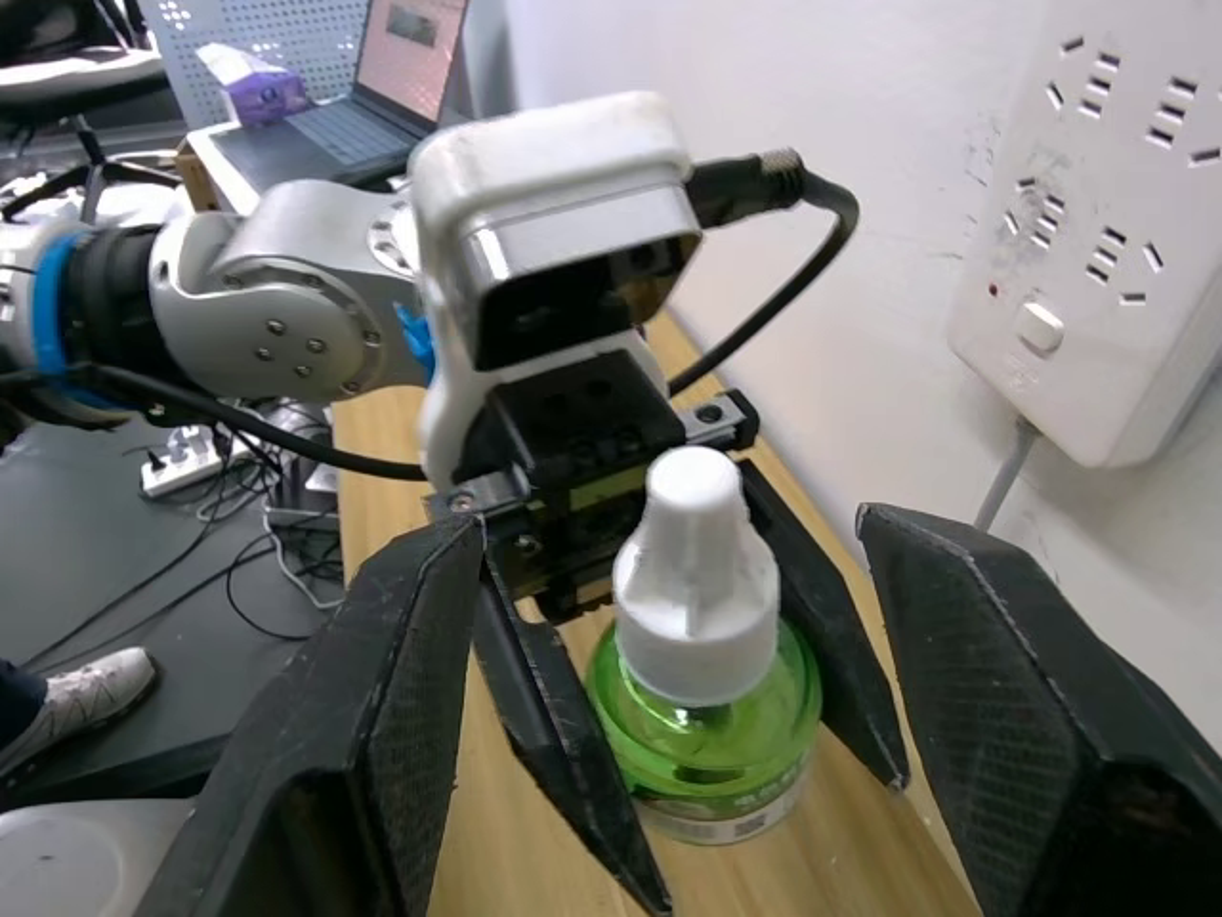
<question>If a flashlight at the bottle located at (701, 682) were aimed straight at the laptop, which way across the photo would its beam point, right or left?</question>
<answer>left</answer>
<question>If the true camera distance of the bottle located at (701, 682) were mistakenly recorded as the distance of the laptop, would the recorded value for the laptop be too low or too high?</question>
<answer>too low</answer>
<question>From the viewpoint of someone looking back toward the camera, is the smooth white cap located at (697, 581) right of the laptop?</question>
<answer>no</answer>
<question>With depth measured from the camera, does `depth(the bottle located at (701, 682)) < depth(the laptop)` hold?</question>
<answer>yes</answer>
